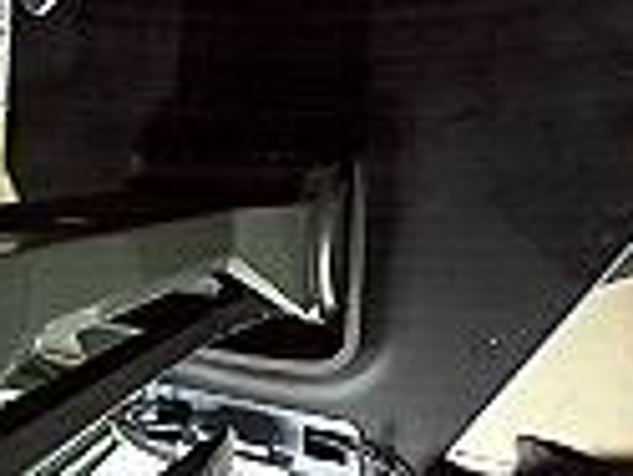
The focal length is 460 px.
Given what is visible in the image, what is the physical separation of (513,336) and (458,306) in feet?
0.16

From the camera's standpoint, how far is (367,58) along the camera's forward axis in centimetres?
39.5

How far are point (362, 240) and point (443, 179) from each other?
8.6cm

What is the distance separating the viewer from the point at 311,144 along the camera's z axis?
0.41 meters

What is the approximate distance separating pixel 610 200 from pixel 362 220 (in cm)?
19.0

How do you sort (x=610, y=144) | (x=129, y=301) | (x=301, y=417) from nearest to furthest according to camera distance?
(x=129, y=301)
(x=610, y=144)
(x=301, y=417)

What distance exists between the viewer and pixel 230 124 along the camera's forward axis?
1.470ft

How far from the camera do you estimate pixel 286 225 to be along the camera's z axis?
29.9cm

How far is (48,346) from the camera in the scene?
0.13m

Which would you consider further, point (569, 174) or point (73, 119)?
point (73, 119)

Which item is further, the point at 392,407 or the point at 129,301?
the point at 392,407

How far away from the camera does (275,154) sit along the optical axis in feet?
1.35

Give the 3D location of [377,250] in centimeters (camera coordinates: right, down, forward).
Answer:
(5.3, 1.1, 40.1)

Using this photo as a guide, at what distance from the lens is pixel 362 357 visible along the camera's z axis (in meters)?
0.41

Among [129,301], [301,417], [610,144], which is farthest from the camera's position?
[301,417]

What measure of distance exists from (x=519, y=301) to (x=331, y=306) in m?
0.15

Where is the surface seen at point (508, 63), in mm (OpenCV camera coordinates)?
(153, -139, 366)

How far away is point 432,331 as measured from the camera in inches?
15.57

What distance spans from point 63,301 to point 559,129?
1.193ft

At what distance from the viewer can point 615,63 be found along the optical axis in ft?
1.13

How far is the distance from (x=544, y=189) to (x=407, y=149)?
11.3 cm

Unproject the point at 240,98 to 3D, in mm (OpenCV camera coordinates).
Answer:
(-73, -135, 443)

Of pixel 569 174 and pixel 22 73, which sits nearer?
pixel 569 174
